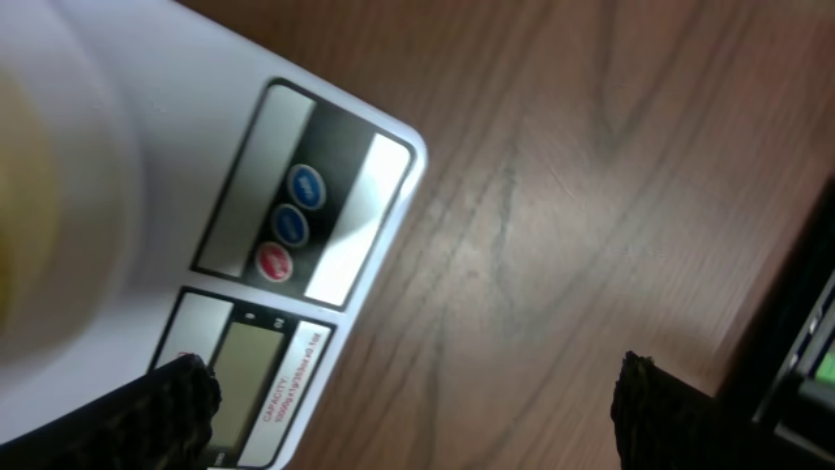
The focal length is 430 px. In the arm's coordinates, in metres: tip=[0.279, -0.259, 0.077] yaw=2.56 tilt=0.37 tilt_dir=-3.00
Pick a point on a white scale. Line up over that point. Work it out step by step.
White scale: at (232, 214)
Where the gripper would land: (365, 285)
Gap right in the image ≈ -0.044 m
Gap up in the image ≈ 0.030 m
Image right, in the arm's axes = (cos(yaw), sin(yaw)) = (cos(2.56), sin(2.56)) = (-0.836, 0.549)
Image up, in the arm's axes = (-sin(yaw), cos(yaw)) = (-0.549, -0.836)
Move = gap right × image right + gap up × image up = -0.044 × (-0.836, 0.549) + 0.030 × (-0.549, -0.836) = (0.020, -0.049) m
New position = tip + move = (0.279, -0.259) + (0.020, -0.049) = (0.299, -0.308) m
Distance to move = √(0.020² + (-0.049)²) = 0.053 m
Already lined up (within 0.02 m)? 0.053 ≥ 0.02, so no
